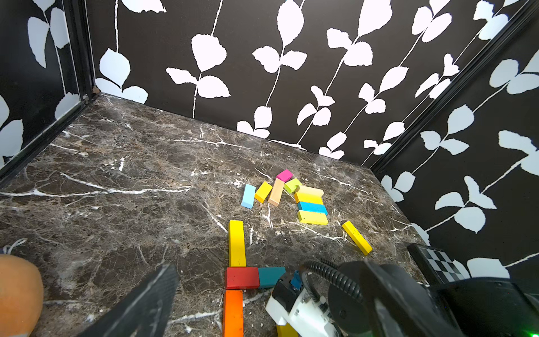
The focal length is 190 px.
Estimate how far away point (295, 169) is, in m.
0.678
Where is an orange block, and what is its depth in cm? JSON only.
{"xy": [233, 314], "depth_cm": 29.3}
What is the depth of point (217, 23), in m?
0.522
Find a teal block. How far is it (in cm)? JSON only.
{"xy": [306, 206], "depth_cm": 54.0}
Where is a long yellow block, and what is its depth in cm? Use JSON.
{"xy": [349, 227], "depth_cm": 55.3}
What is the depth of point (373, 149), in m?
0.923
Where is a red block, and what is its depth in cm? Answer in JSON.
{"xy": [240, 276], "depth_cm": 33.5}
